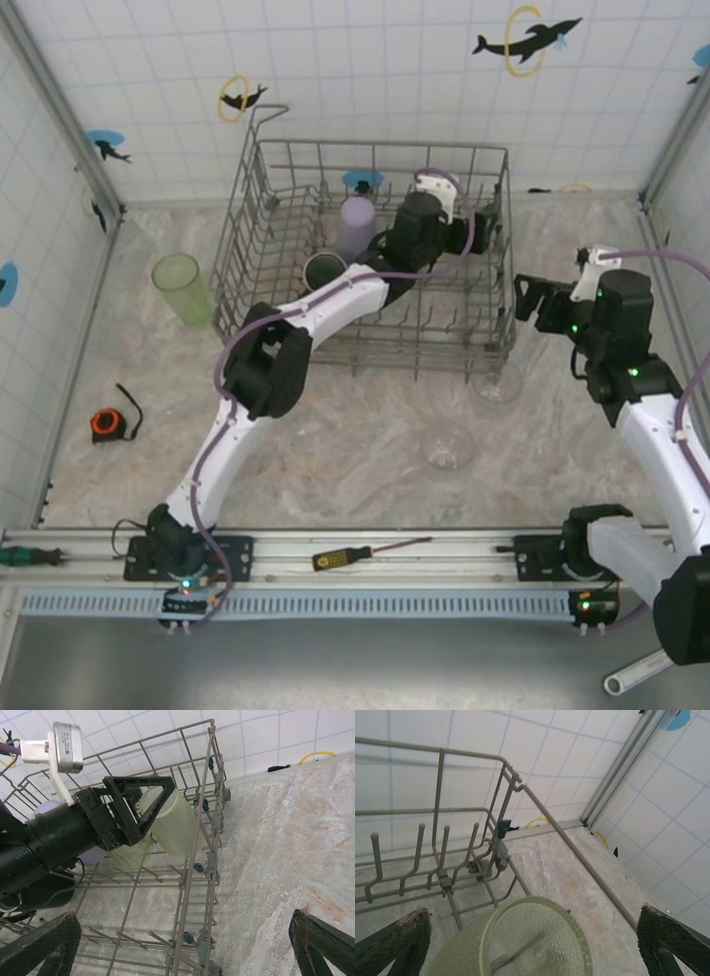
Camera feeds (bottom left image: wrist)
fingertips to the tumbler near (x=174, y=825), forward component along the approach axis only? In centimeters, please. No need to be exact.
21 cm

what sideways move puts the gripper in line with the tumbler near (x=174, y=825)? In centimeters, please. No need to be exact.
1 cm to the left

